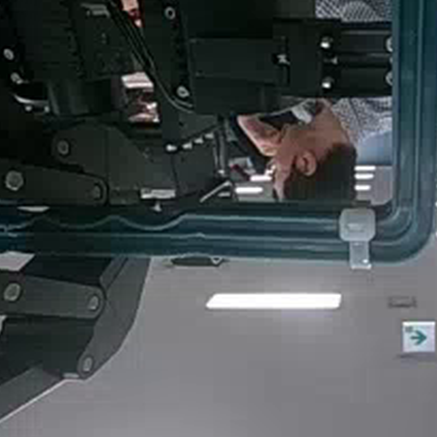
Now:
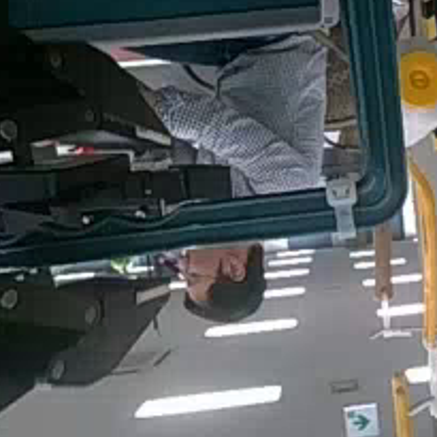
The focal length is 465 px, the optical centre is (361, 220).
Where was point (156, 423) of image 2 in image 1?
[225, 315]
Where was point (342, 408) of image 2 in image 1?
[401, 322]
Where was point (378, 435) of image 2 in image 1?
[434, 351]
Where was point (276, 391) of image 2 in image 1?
[335, 298]
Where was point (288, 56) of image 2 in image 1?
out of view
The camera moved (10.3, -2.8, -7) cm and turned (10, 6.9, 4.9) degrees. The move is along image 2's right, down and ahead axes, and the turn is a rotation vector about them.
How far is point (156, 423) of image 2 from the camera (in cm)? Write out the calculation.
Match in image 1: (225, 315)
Lens distortion: small
Corrected for the turn = (225, 315) rotated by (-10, -6.9, -4.9) degrees = (165, 425)
Shift in x = 165 - 156 = 9 px, too small to triangulate
Depth ≈ 337.2 cm
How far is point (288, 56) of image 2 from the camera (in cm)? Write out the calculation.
Match in image 1: out of view, so can't triangulate
Depth ≈ 118.6 cm
